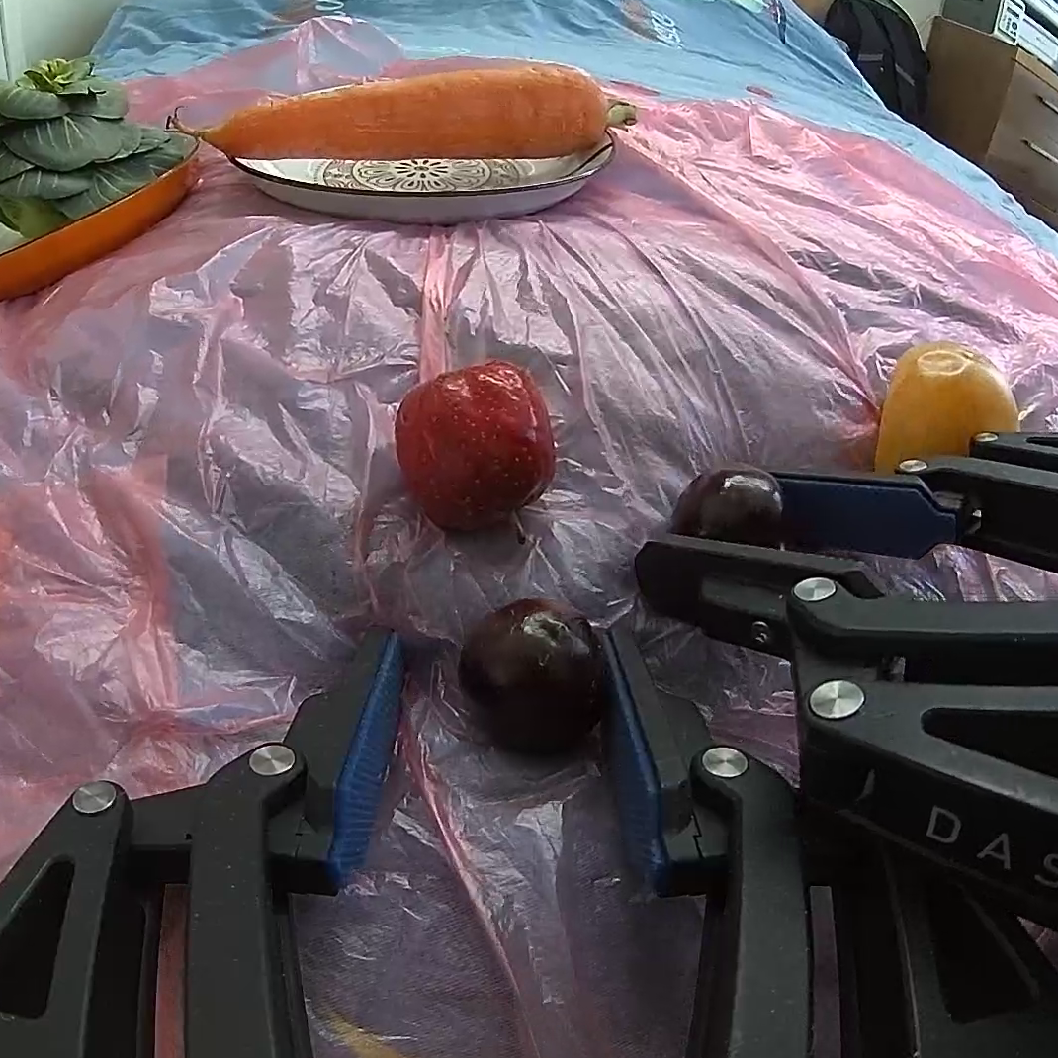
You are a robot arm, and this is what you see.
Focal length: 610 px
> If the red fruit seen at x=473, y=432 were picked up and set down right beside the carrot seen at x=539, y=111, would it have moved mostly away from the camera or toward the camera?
Away from the camera.
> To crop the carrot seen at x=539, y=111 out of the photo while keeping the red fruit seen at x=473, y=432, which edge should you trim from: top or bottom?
Top.
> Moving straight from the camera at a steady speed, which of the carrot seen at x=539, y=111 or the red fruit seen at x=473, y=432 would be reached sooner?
The red fruit.
